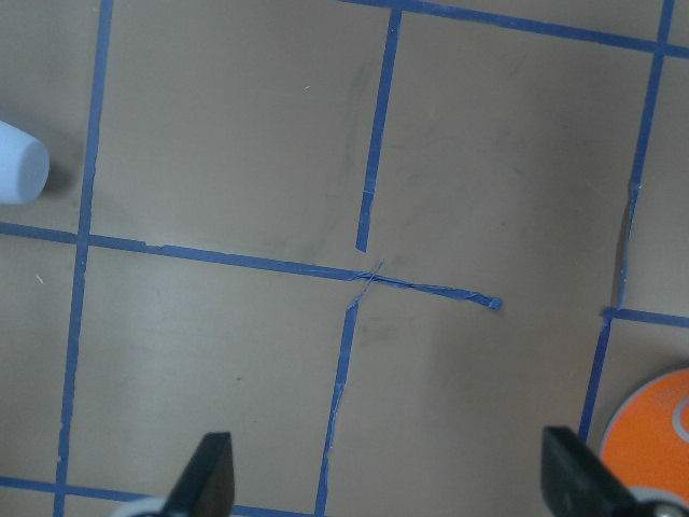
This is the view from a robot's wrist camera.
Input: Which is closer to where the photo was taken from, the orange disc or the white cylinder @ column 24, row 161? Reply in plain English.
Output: Should be the white cylinder.
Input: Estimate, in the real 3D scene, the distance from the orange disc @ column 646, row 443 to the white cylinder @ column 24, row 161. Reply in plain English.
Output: Roughly 58.7cm in a straight line.
